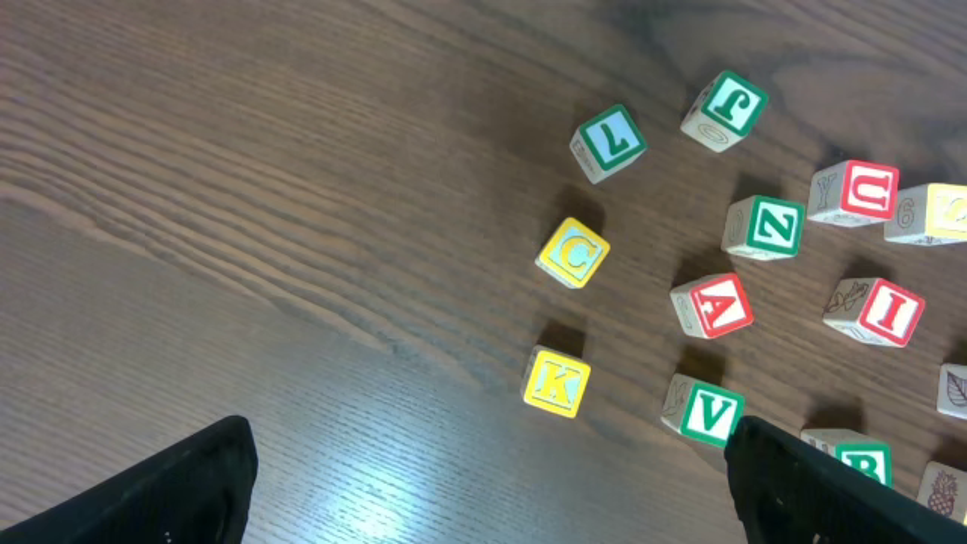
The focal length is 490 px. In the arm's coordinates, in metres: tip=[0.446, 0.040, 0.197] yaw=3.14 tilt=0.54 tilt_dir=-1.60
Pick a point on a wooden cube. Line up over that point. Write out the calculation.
Wooden cube: at (874, 310)
Going straight down, the gripper lands at: (477, 357)
Offset right in the image ≈ 0.219 m
Offset up in the image ≈ 0.030 m
Image right, in the arm's axes = (cos(yaw), sin(yaw)) = (cos(3.14), sin(3.14)) = (-1.000, 0.002)
Image up, in the arm's axes = (-sin(yaw), cos(yaw)) = (-0.002, -1.000)
Move = offset right × image right + offset up × image up = 0.219 × (-1.000, 0.002) + 0.030 × (-0.002, -1.000) = (-0.219, -0.030) m
Goal = tip + move = (0.446, 0.040) + (-0.219, -0.030) = (0.227, 0.010) m
Length of the move = √((-0.219)² + (-0.030)²) = 0.221 m
Already lined up (within 0.02 m)? 0.221 ≥ 0.02, so no
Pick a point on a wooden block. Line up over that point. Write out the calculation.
Wooden block: at (609, 144)
Going straight down, the gripper lands at: (477, 357)
Offset right in the image ≈ 0.072 m
Offset up in the image ≈ 0.121 m
Image right, in the arm's axes = (cos(yaw), sin(yaw)) = (cos(3.14), sin(3.14)) = (-1.000, 0.002)
Image up, in the arm's axes = (-sin(yaw), cos(yaw)) = (-0.002, -1.000)
Move = offset right × image right + offset up × image up = 0.072 × (-1.000, 0.002) + 0.121 × (-0.002, -1.000) = (-0.072, -0.121) m
Goal = tip + move = (0.446, 0.040) + (-0.072, -0.121) = (0.374, -0.081) m
Length of the move = √((-0.072)² + (-0.121)²) = 0.141 m
Already lined up (within 0.02 m)? 0.141 ≥ 0.02, so no
